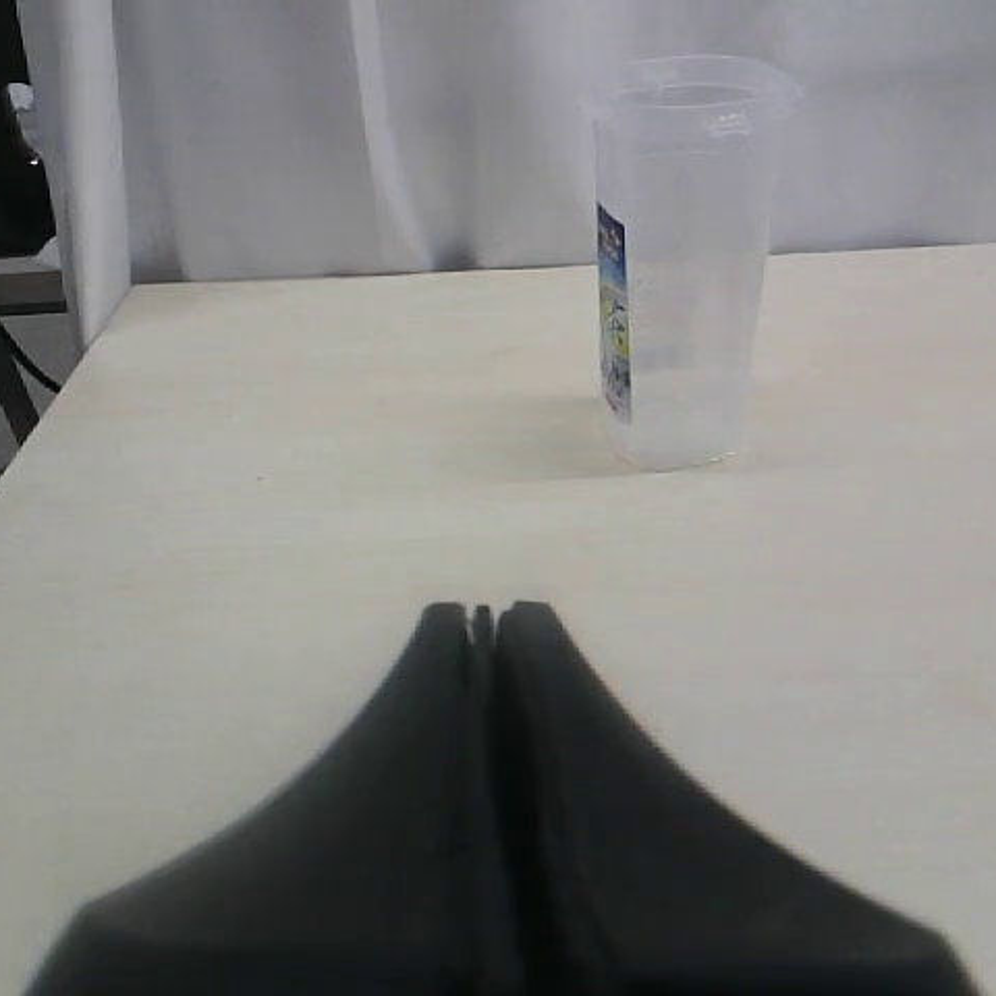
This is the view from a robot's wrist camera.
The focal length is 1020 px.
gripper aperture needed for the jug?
7.2 cm
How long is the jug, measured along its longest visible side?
18.3 cm
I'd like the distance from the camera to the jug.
41.5 cm
